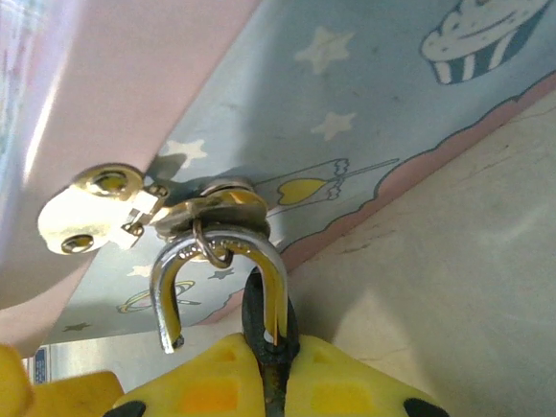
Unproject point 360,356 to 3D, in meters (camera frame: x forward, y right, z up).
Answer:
(0.094, 0.021, -0.037)

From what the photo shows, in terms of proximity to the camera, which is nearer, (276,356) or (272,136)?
(272,136)

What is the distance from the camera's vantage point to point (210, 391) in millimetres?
71

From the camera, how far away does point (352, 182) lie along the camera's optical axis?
0.260 ft

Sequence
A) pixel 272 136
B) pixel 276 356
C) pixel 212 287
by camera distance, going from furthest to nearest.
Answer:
pixel 212 287, pixel 276 356, pixel 272 136

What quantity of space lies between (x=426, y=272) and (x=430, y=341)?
0.049 ft

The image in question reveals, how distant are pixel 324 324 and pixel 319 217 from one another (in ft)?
0.109

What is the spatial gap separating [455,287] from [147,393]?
6.4cm

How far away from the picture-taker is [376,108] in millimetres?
62

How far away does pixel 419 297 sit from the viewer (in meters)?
0.084

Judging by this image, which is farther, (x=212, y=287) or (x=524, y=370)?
(x=212, y=287)

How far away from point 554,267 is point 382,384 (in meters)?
0.037

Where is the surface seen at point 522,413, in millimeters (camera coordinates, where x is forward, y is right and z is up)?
(68, 44, -37)

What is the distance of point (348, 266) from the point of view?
0.326 ft

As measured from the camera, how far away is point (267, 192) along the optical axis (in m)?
0.074

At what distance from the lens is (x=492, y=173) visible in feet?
0.247

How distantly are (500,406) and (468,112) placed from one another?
2.16 inches

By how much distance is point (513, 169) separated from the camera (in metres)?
0.073

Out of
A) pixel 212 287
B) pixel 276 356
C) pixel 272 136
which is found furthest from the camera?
pixel 212 287

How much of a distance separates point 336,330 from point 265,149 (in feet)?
0.194

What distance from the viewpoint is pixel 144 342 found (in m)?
0.189

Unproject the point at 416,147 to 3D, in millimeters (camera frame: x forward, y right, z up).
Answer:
(74, 27, 12)

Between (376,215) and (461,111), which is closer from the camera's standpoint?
(461,111)
